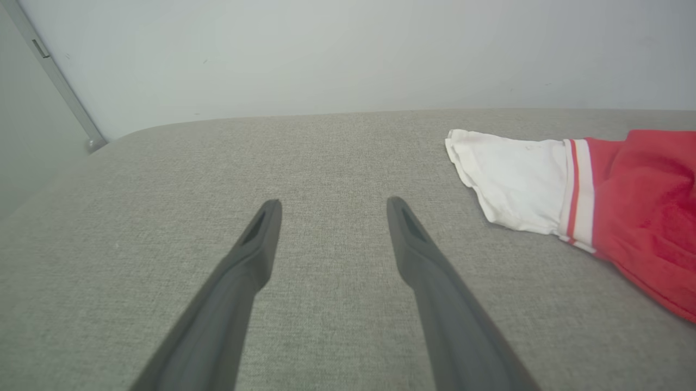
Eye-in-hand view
<question>Camera-to-spot at column 107, row 291 range? (Unit: inches) Return JSON.</question>
<answer>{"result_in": 6.7}</answer>
<question>What's the range from the camera to the pale wall located at column 326, row 54? (Unit: inches) Return JSON.</question>
<answer>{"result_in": 20.1}</answer>
<question>i need the depth for the spot at column 386, row 178
(Unit: inches) Return JSON.</question>
<answer>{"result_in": 9.5}</answer>
<question>farther from camera: the spot at column 366, row 246 or the spot at column 242, row 56? Return JSON.</question>
<answer>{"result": "spot at column 242, row 56"}</answer>
<question>Determine the distance from the pale wall located at column 326, row 54 to the spot at column 107, row 291. (Unit: inches) Return JSON.</question>
<answer>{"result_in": 19.2}</answer>
